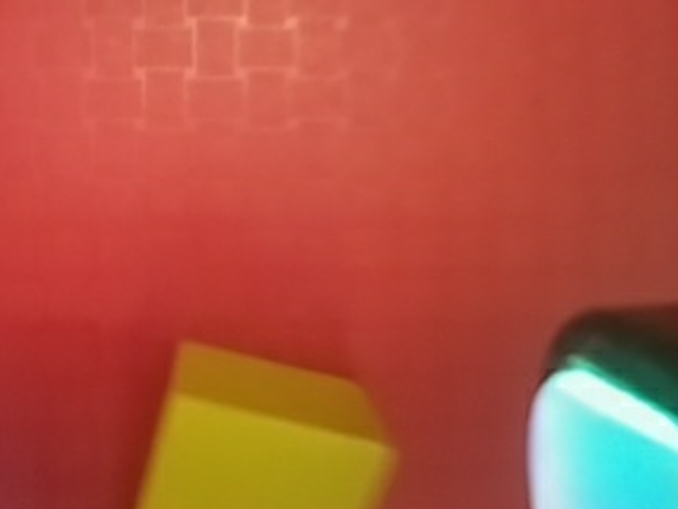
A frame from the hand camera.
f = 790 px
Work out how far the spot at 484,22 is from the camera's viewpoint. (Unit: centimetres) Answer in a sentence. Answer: From where the picture was taken, the spot at 484,22 is about 13.0 centimetres away.
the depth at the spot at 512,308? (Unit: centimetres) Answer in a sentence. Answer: From where the picture was taken, the spot at 512,308 is about 13.7 centimetres away.
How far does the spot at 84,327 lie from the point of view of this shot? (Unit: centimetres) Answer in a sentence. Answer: The distance between the lens and the spot at 84,327 is 12.7 centimetres.
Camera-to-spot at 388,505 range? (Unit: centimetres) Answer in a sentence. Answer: Along the camera's viewing axis, the spot at 388,505 is 13.8 centimetres out.
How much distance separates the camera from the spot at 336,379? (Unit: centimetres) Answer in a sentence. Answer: Seen from the camera, the spot at 336,379 lies at a depth of 13.2 centimetres.
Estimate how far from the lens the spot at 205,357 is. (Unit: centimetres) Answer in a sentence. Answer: The estimated depth of the spot at 205,357 from the camera is 12.3 centimetres.
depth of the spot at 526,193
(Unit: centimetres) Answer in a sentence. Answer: The spot at 526,193 is at a depth of 13.5 centimetres.
